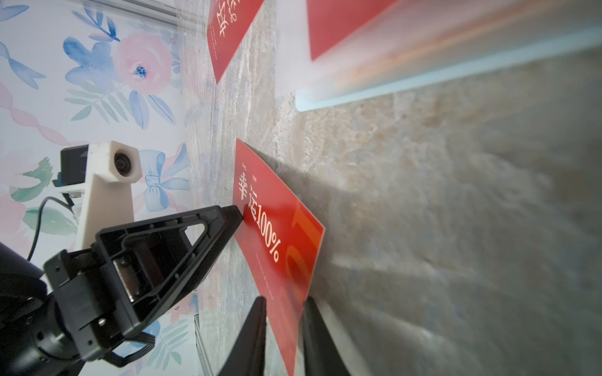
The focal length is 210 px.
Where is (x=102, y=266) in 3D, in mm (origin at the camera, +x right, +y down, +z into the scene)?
(-119, 47, 135)

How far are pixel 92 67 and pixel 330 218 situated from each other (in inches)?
25.51

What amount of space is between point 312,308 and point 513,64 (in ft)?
0.291

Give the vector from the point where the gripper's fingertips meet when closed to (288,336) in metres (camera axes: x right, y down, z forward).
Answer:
(0.000, 0.034, 0.034)

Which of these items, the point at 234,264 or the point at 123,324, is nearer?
the point at 123,324

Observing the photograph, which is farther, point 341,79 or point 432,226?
point 341,79

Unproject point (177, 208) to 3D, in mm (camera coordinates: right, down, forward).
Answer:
(-281, 49, 538)

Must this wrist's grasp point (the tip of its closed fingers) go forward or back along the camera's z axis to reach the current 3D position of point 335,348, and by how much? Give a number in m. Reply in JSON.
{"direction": "back", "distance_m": 0.030}

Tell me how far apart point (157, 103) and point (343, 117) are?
59.0 centimetres

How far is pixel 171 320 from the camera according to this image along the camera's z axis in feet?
1.711

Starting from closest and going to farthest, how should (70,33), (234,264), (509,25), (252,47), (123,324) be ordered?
(509,25), (123,324), (252,47), (234,264), (70,33)

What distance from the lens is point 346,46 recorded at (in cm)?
8.3

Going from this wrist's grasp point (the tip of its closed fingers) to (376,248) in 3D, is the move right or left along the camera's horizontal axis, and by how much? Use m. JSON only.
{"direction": "right", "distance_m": 0.033}

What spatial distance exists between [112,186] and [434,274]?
0.225m

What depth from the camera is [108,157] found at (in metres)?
0.169

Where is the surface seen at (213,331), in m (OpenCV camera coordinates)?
(-0.117, 0.213, 0.337)

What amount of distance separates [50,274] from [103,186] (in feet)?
0.222

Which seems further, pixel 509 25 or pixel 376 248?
pixel 376 248

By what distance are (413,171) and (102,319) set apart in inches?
7.17

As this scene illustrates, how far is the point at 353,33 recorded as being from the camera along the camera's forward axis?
8.0cm

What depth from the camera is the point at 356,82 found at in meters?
0.081

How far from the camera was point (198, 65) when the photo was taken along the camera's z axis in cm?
32.8

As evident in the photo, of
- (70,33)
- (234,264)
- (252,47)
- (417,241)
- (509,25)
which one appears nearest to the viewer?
(509,25)

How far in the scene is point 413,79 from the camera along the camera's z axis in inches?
2.49

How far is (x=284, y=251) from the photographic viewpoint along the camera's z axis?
125mm

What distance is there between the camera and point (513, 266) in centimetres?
4.9

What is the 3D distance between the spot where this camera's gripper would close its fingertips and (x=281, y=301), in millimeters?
42
